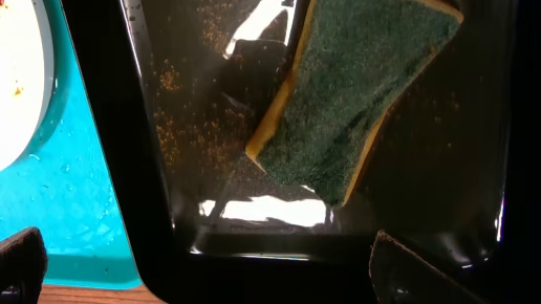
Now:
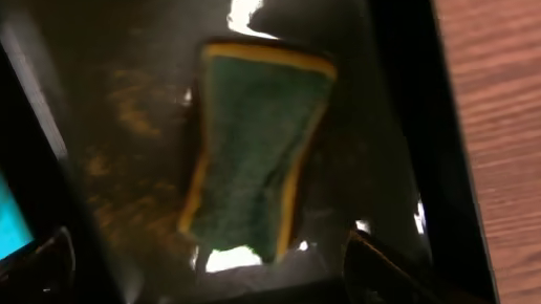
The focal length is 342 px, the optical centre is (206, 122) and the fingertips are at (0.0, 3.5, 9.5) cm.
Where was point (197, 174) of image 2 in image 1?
[277, 103]
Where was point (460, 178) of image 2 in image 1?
out of view
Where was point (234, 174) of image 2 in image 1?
[324, 107]
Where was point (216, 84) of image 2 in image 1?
[327, 7]
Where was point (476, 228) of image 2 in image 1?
out of view
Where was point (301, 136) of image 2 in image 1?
[401, 82]
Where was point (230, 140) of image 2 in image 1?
[327, 71]
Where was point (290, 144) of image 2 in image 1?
[388, 87]
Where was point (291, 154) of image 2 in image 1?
[385, 99]
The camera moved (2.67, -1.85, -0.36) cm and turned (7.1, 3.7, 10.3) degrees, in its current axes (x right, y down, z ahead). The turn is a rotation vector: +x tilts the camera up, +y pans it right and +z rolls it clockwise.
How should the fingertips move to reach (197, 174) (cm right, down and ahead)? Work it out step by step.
In image 1: (277, 103)
Lens distortion: small
Corrected for the turn = (277, 103) rotated by (-7.1, -3.7, -10.3) degrees = (254, 135)
Disparity in x = 254 - 197 = 57 px
Pixels from centre = 254 - 206 = 48 px
Depth = (focal length * move right - pixels from centre * move ahead) / disparity = (342 * 2.67 - 48 * (-0.36)) / 57 = (913.14 - (-17.28)) / 57 = 930.42 / 57 = 16.3 cm
Right of the camera = (x - centre x) * depth / focal length = (197 - 206) * 16.3 / 342 = -0.4 cm
Down from the camera = (y - centre y) * depth / focal length = (174 - 122) * 16.3 / 342 = 2.5 cm
From the fingertips = (right, down, depth) - fingertips = (-0.4, 2.5, 16.3) - (0.0, 3.5, 9.5) = (-0.4, -1.0, 6.8) cm
Between the fingers? no
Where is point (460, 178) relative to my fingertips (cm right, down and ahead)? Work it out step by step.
In image 1: out of view, so can't triangulate
Depth by eye ≈ 12.6 cm
Right of the camera = (x - centre x) * depth / focal length = (460 - 206) * 12.6 / 342 = 9.4 cm
Down from the camera = (y - centre y) * depth / focal length = (178 - 122) * 12.6 / 342 = 2.1 cm
From the fingertips = (right, down, depth) - fingertips = (9.4, 2.1, 12.6) - (0.0, 3.5, 9.5) = (9.4, -1.4, 3.1) cm
Between the fingers? no
